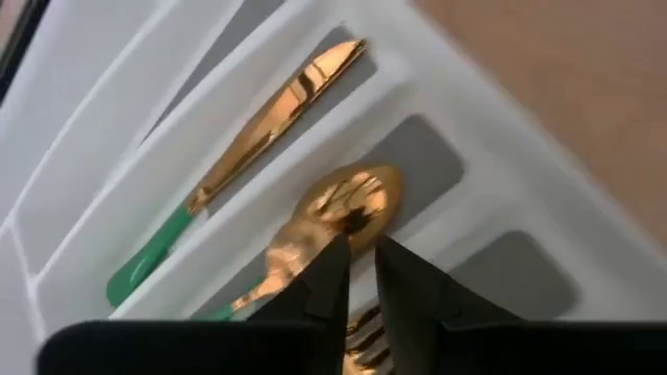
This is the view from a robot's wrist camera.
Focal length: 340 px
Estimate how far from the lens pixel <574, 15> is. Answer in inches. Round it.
The scene depth at pixel <574, 15> is 4 inches.

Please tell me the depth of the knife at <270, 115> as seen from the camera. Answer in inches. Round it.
Looking through the camera, the knife at <270, 115> is about 7 inches away.

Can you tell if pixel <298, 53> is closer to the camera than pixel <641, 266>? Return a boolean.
false

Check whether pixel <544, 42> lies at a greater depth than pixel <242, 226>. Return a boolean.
false

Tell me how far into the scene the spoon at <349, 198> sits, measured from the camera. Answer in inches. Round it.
The spoon at <349, 198> appears at a camera distance of 5 inches.

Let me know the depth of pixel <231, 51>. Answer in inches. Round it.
Measured from the camera, pixel <231, 51> is 7 inches away.

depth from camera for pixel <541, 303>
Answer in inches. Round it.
Pixel <541, 303> is at a depth of 4 inches.

